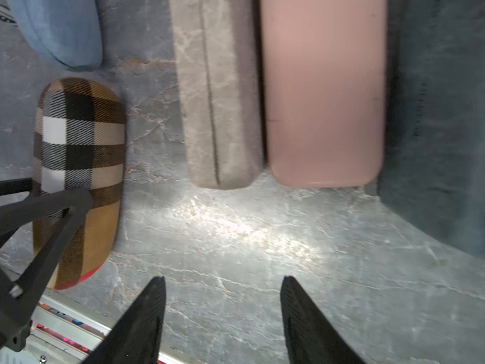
<question>What's the forward offset of the grey case seen at (214, 88) from the fingertips along the tool axis? Report lengths in inches. Answer in a sentence.</question>
<answer>Depth-wise, along the approach, the grey case seen at (214, 88) lies in front of the fingers by 2.0 inches.</answer>
<question>tell me up or down in the wrist image to point at the blue denim case seen at (56, 17)
Answer in a sentence.</question>
<answer>To point straight at the blue denim case seen at (56, 17), the robot's hand shifts in its camera picture up.</answer>
<question>Tell me how far the end effector's fingertips are from the teal case seen at (464, 112). Report lengths in inches. Answer in a sentence.</question>
<answer>Distance from the claw tips to the teal case seen at (464, 112) is estimated at 5.1 inches.</answer>
<question>How much farther forward along the approach axis is the pink case seen at (322, 78) than the fingertips? Report lengths in inches. Answer in a sentence.</question>
<answer>The forward distance from the fingertips along the gripper's axis to the pink case seen at (322, 78) is 2.9 inches.</answer>
